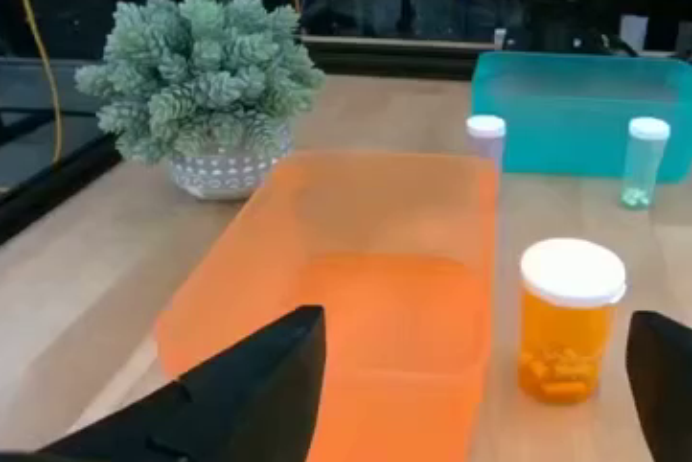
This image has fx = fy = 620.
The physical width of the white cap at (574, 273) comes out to 0.043 m.
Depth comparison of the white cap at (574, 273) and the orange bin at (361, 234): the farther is the orange bin.
